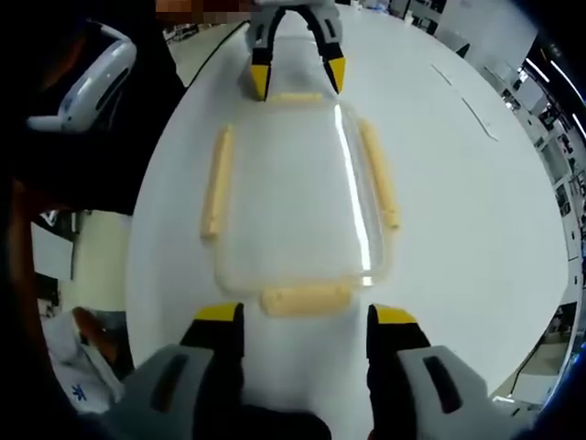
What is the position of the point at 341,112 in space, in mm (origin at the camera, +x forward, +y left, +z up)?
(198, -46, 130)

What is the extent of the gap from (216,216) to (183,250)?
46 mm

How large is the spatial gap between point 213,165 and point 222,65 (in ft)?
0.88

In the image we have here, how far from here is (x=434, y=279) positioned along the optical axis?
0.455 feet

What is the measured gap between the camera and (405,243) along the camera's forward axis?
0.15 metres

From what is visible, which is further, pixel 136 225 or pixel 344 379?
pixel 136 225

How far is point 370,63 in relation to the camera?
260 millimetres

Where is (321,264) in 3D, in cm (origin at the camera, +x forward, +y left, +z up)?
(14.2, -1.4, -3.1)

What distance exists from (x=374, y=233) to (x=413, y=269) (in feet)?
0.16

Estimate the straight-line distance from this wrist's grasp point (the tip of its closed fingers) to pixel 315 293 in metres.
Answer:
0.006

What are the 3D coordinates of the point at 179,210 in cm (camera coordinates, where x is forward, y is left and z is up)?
(15.5, 11.7, 1.2)

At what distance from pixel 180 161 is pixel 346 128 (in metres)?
0.18

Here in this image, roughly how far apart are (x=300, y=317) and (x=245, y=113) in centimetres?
21.9

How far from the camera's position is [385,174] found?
156mm

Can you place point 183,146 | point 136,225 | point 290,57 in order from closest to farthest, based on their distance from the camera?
point 136,225, point 183,146, point 290,57

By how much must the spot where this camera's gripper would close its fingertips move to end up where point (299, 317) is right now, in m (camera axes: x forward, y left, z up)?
(0.002, 0.013, -0.014)

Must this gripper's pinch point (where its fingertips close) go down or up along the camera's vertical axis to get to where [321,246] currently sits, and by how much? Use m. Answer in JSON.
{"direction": "up", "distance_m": 0.038}

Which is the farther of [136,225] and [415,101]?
[415,101]

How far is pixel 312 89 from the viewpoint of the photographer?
0.705ft

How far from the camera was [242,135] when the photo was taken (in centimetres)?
18.2

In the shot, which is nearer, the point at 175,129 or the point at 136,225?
the point at 136,225

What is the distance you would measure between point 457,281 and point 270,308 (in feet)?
0.57

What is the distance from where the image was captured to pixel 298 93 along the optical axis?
0.21 metres

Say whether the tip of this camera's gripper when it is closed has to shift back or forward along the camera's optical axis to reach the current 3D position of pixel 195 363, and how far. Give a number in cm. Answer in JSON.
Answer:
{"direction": "back", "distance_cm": 8.0}

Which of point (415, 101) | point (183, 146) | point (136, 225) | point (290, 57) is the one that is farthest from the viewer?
point (290, 57)

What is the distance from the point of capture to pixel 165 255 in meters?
0.14

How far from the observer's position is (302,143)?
178 millimetres
